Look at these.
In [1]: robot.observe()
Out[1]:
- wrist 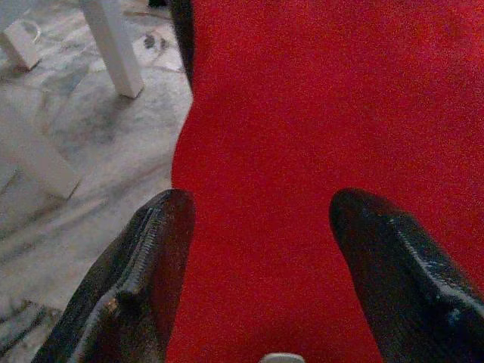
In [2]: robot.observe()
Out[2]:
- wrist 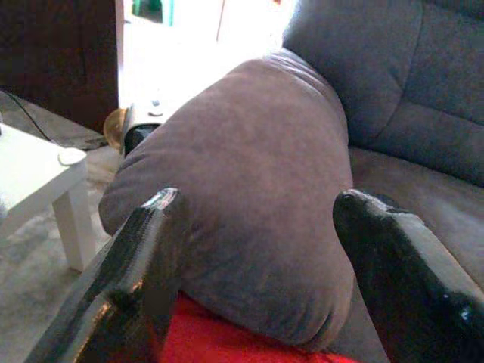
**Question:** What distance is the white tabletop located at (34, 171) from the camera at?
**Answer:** 20.7in.

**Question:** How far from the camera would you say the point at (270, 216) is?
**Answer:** 9.9in.

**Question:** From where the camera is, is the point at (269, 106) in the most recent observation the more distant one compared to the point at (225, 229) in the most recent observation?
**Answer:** Yes.

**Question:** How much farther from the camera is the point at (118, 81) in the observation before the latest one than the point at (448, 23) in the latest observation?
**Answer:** 4.4in.

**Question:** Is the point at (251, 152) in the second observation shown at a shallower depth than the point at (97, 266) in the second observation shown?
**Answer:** No.

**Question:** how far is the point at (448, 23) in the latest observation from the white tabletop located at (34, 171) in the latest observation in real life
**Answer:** 31.9in.

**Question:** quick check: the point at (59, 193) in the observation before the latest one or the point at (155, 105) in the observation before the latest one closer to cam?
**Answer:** The point at (59, 193) in the observation before the latest one.

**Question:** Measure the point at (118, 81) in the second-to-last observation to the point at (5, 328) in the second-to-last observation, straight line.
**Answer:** 20.5in.

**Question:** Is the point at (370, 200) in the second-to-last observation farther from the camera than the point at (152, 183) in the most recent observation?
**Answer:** No.

